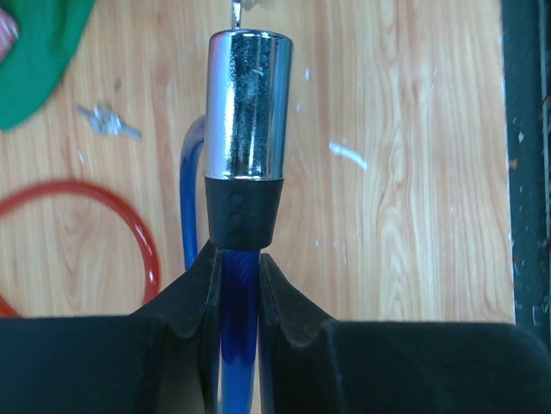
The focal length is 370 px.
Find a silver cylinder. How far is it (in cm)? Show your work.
Position in the image: (249, 65)
Opposite edges: (244, 178), (251, 30)
Apparent size = sqrt((251 - 244)^2 + (178 - 30)^2) = 148 px
Real size ≈ 3.9 cm
Distance = focal length * real size / apparent size = 370 * 3.9 / 148 = 9.8 cm
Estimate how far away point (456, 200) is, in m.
0.27
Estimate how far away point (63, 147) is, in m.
0.35
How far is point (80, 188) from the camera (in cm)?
34.2
